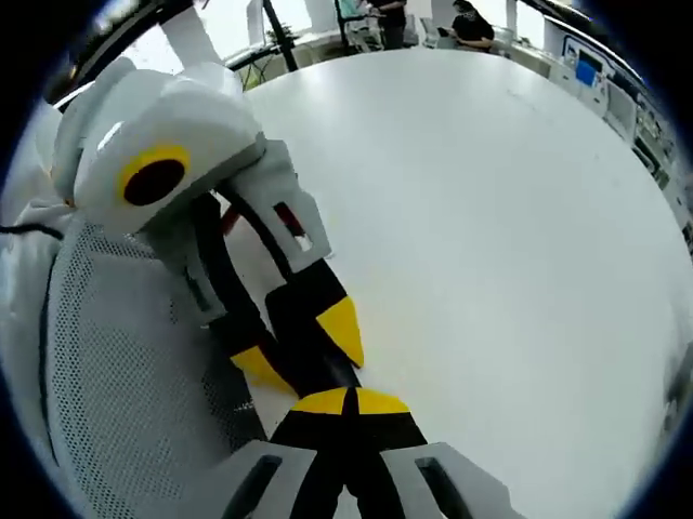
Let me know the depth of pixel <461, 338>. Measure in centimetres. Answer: The depth is 13.3 centimetres.
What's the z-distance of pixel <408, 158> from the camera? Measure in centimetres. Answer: About 20.5 centimetres.
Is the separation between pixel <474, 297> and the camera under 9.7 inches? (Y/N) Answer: Y.
